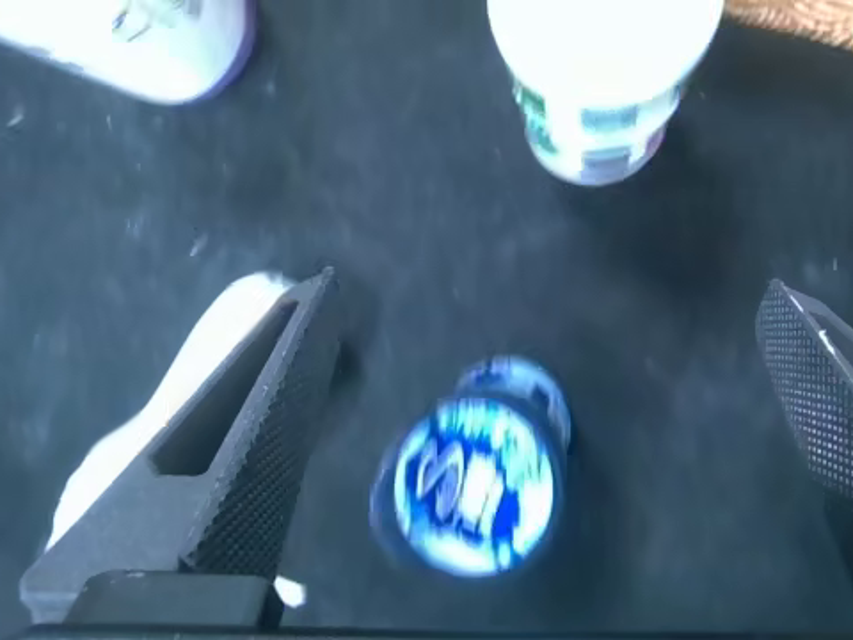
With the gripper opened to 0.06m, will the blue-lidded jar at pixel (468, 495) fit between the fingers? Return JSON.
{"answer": true}
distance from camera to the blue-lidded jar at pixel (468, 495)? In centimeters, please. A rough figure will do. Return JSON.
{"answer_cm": 15}
